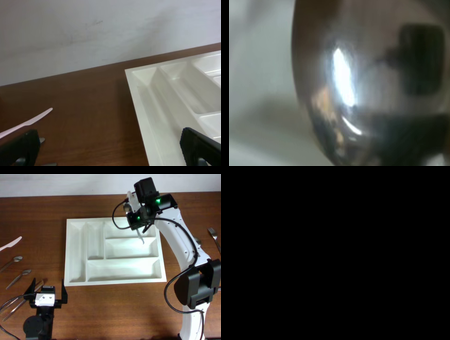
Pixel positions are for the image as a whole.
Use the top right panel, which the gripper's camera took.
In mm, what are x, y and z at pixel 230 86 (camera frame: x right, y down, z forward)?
(-70, 3, 238)

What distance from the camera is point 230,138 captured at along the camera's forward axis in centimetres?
23.2

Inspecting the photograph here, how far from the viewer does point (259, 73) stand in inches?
9.99

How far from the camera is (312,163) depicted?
22.7 cm

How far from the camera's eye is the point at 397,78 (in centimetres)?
7.4

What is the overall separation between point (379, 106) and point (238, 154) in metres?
0.20

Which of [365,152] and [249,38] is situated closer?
[365,152]

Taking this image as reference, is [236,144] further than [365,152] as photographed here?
Yes

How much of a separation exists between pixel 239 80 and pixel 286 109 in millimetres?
44

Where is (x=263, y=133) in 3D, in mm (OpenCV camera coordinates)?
(-52, 36, 248)

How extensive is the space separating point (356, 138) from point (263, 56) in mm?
187

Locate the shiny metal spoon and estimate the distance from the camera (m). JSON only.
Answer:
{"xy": [392, 62], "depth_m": 0.074}

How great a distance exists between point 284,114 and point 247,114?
2.8 centimetres

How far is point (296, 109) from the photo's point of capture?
0.27 m

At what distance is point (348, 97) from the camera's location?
76 millimetres

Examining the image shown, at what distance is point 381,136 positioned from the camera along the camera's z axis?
0.246 feet

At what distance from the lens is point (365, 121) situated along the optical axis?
76 millimetres
